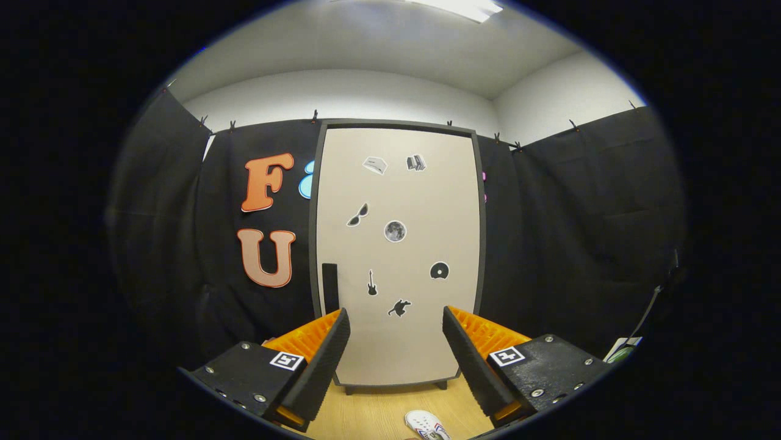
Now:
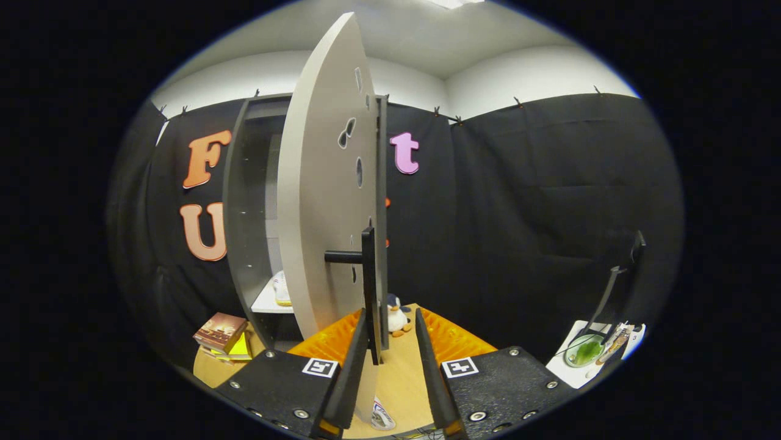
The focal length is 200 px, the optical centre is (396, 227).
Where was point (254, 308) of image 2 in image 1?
hidden
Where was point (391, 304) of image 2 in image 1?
hidden
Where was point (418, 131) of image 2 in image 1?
[484, 161]
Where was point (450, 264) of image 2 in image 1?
[515, 293]
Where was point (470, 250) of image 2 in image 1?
[534, 279]
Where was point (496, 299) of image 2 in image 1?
[553, 327]
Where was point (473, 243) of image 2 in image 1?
[537, 273]
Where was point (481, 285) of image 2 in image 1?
[540, 313]
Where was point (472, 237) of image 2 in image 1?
[537, 267]
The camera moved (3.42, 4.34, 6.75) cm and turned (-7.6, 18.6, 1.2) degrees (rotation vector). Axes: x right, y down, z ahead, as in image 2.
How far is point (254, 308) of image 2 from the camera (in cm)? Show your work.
In image 1: hidden, so can't triangulate
Estimated depth ≈ 35.2 cm
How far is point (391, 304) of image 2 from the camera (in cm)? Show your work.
In image 1: hidden, so can't triangulate
Estimated depth ≈ 69.7 cm
